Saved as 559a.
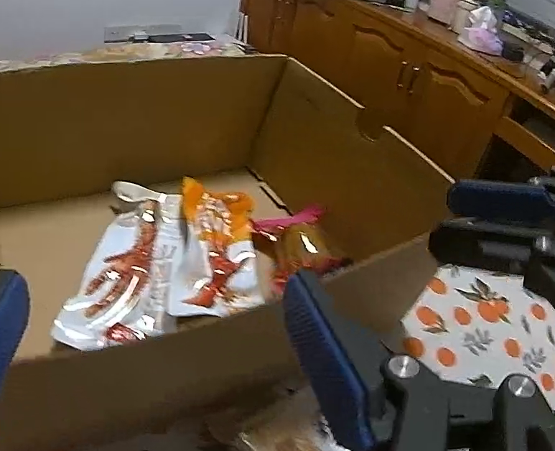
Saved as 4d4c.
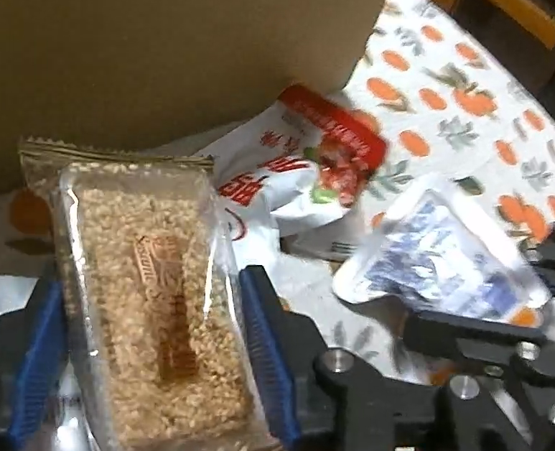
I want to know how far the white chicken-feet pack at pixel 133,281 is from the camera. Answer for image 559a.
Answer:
About 0.292 m.
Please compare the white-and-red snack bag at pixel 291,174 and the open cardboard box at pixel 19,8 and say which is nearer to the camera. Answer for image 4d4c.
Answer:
It looks like the open cardboard box is nearer.
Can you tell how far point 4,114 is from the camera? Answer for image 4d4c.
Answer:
0.115 m from the camera.
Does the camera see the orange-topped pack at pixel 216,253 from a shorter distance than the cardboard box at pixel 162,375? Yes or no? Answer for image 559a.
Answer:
No
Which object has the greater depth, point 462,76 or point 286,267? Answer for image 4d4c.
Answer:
Point 462,76 is further.
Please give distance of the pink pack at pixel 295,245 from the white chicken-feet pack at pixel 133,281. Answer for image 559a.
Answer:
That's roughly 0.129 m.
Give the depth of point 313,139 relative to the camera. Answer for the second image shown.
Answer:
It's roughly 0.179 m from the lens.
